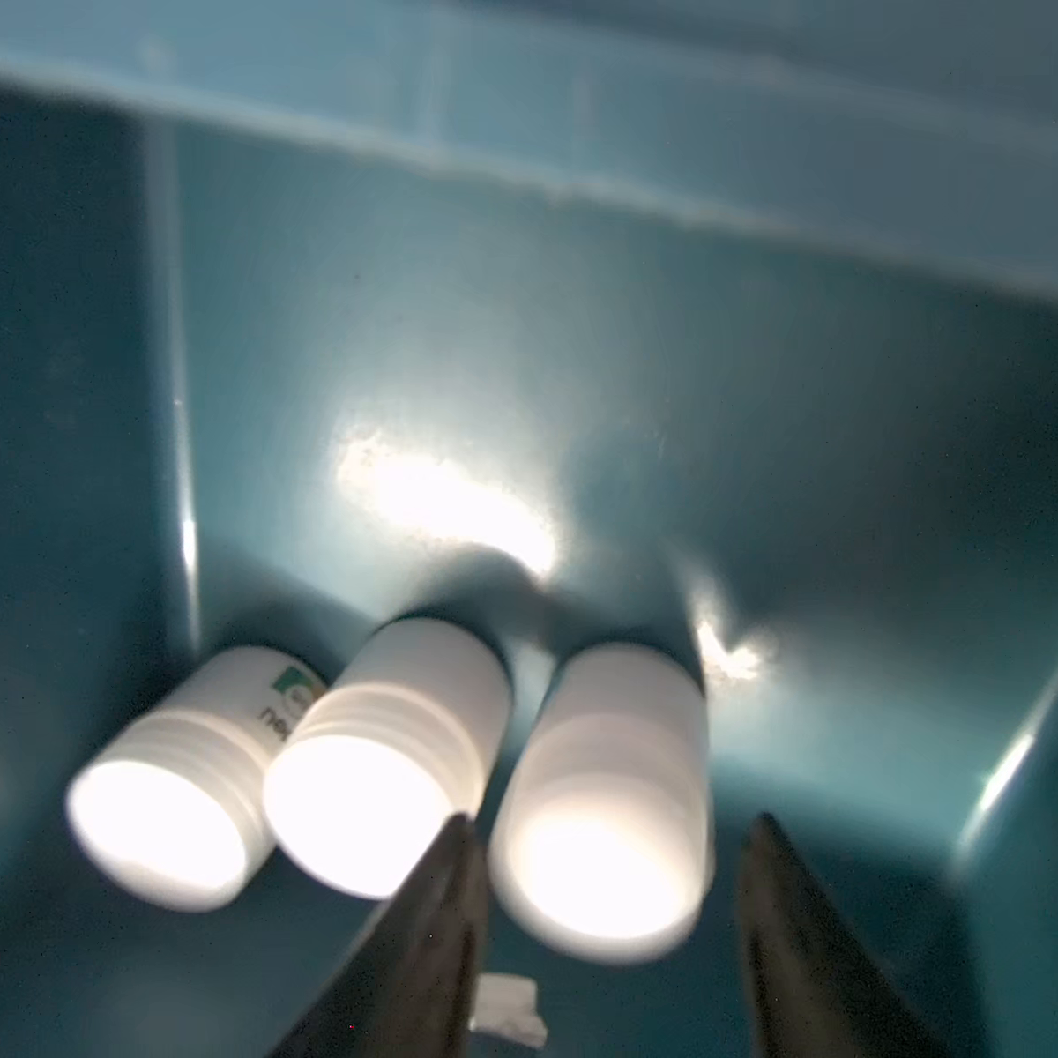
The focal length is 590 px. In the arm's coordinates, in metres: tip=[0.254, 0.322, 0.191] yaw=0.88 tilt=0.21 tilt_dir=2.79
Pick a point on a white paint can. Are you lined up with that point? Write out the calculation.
White paint can: pixel (607, 806)
Going straight down, the gripper lands at: (605, 856)
Error right in the picture ~ 0.000 m
Error up in the picture ~ 0.009 m
Picture right, in the arm's axes = (cos(yaw), sin(yaw)) = (cos(0.88), sin(0.88)) = (0.637, 0.771)
Picture up, in the arm's axes = (-sin(yaw), cos(yaw)) = (-0.771, 0.637)
Move = error right * picture right + error up * picture up = 0.000 * (0.637, 0.771) + 0.009 * (-0.771, 0.637) = (-0.007, 0.006) m
Goal = tip + move = (0.254, 0.322) + (-0.007, 0.006) = (0.247, 0.328) m
Length of the move = sqrt((-0.007)**2 + 0.006**2) = 0.009 m
Lined up (within 0.02 m)? 0.009 < 0.02, so yes
